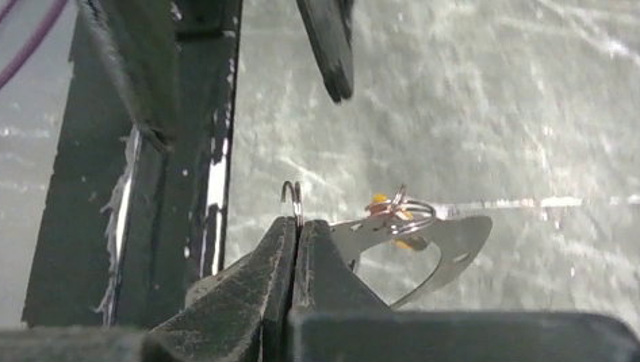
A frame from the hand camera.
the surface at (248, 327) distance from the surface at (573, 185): 325mm.
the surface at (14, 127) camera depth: 409mm.
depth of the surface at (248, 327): 80mm.
